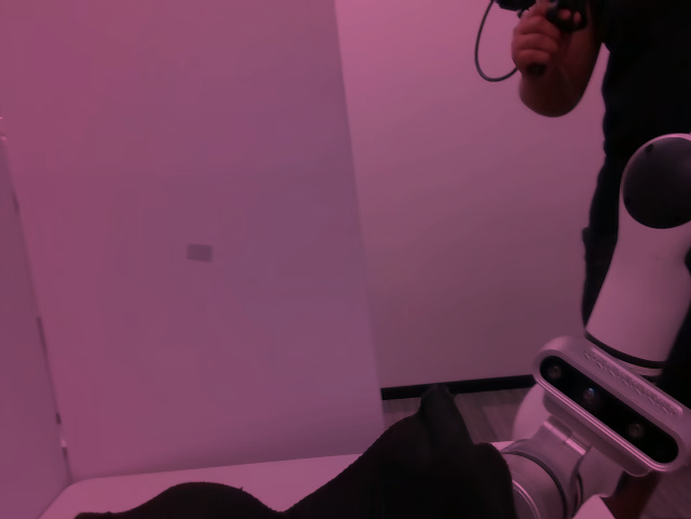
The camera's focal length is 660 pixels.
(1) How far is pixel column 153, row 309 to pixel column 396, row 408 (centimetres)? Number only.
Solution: 210.1
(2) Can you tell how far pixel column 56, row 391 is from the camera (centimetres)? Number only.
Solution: 79.8
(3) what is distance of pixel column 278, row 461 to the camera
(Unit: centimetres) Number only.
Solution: 82.3
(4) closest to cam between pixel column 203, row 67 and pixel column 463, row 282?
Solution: pixel column 203, row 67
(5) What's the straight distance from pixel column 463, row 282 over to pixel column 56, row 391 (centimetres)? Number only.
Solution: 193.7
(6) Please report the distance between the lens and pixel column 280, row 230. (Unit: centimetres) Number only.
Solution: 78.9
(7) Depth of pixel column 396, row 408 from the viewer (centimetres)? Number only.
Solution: 276.5
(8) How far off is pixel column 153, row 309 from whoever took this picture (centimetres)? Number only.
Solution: 79.3
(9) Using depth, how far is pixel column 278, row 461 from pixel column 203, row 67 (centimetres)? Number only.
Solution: 48.2
